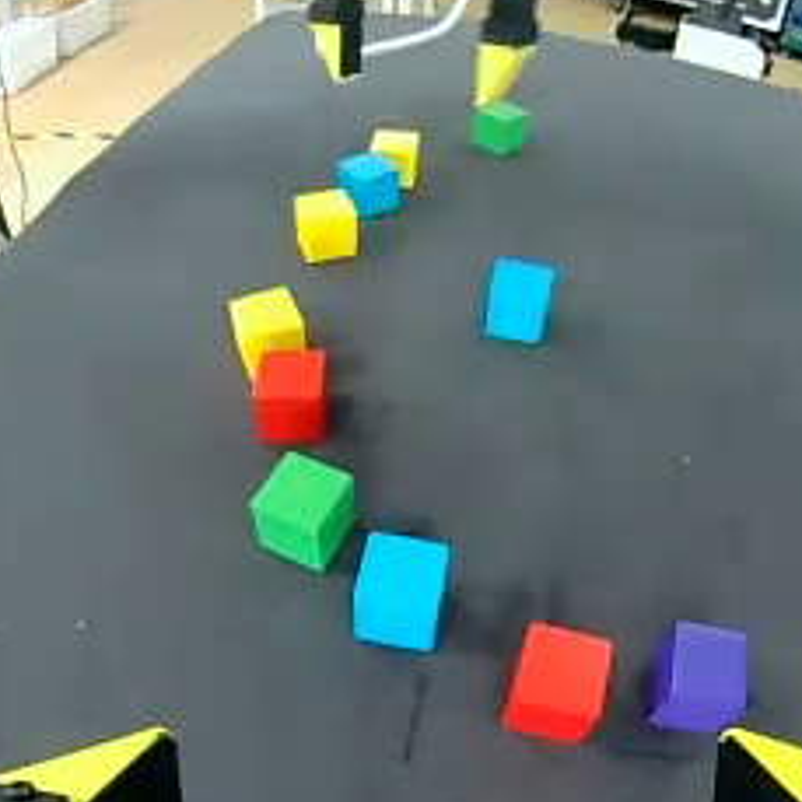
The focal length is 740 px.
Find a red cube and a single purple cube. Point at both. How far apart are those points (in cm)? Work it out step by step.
Red cube: at (558, 681), depth ≈ 23.8 cm
Single purple cube: at (698, 674), depth ≈ 24.3 cm
Offset in the image plane ≈ 5.0 cm
Depth offset = 24.3 − 23.8 = 0.5 cm
Distance = √(offset in the image plane² + depth offset²) = √(5.0² + 0.5²) = 5.0 cm
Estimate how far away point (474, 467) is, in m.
0.328
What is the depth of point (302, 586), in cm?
28.4
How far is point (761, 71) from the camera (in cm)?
202.2
